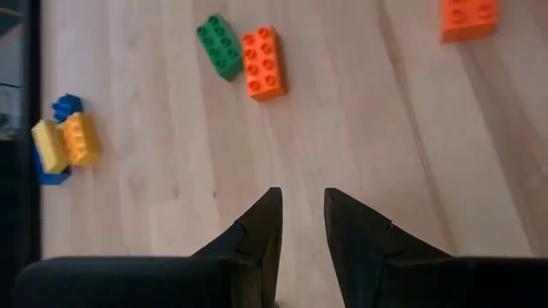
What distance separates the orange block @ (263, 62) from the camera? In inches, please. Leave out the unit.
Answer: 9.9
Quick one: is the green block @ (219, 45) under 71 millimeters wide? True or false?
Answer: true
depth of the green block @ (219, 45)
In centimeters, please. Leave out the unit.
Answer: 27.7
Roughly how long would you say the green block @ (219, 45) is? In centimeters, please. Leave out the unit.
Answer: 6.7
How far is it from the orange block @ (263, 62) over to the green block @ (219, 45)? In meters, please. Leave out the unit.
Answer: 0.058
